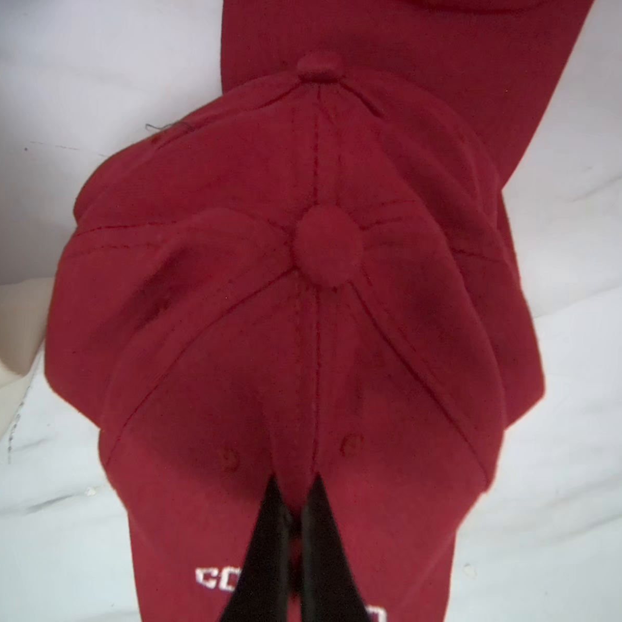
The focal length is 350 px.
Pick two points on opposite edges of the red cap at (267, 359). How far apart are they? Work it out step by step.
True size ≈ 15.3 cm
Edge pixels: (68, 401), (526, 305)
Apparent size = √((526 − 68)² + (401 − 305)²) = 468 px
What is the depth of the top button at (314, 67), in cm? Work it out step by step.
True size ≈ 1.6 cm
Edge pixels: (296, 67), (342, 67)
Apparent size = 342 − 296 = 46 px
Depth = focal length × true size / apparent size = 350 × 1.6 / 46 = 12.2 cm
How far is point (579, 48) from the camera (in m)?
0.16
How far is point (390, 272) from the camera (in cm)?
10.0
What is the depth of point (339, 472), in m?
0.09
